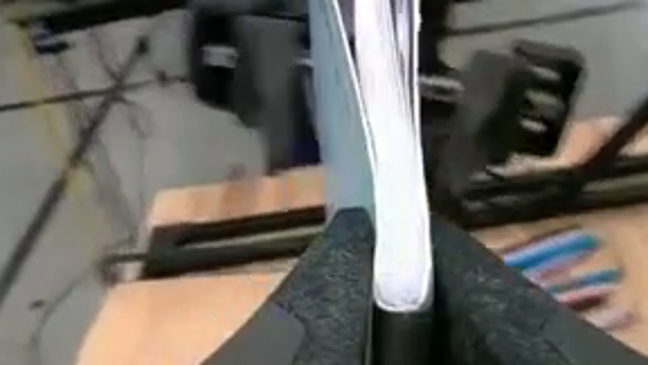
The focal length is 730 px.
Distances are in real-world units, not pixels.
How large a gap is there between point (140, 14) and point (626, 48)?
1995mm

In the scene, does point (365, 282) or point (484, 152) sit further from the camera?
point (484, 152)

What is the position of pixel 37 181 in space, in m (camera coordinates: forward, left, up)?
(2.609, 1.022, 0.007)

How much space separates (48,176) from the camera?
261.8 centimetres

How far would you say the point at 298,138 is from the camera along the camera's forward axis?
307 mm

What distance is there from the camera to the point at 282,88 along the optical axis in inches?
12.76

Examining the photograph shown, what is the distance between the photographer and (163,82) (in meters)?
3.021

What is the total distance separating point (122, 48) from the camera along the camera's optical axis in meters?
3.394

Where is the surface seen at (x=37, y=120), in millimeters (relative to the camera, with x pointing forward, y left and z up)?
(2973, 1173, 256)

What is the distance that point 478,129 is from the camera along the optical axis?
314mm

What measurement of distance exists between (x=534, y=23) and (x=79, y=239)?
1847 millimetres

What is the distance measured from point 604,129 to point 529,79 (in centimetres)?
70.1

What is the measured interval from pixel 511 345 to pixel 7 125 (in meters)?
3.238

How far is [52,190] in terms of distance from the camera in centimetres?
254.3

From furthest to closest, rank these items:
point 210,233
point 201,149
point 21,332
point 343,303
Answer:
1. point 201,149
2. point 21,332
3. point 210,233
4. point 343,303

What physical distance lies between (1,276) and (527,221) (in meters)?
1.824

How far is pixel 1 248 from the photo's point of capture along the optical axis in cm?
232.9

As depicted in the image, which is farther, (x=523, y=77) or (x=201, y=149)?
(x=201, y=149)

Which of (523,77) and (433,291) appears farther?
(523,77)

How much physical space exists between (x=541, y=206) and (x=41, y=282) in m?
1.688

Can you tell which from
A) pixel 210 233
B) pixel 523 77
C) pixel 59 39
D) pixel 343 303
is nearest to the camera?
pixel 343 303

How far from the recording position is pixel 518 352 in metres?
0.066

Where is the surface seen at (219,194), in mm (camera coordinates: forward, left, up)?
(1050, 149, -16)
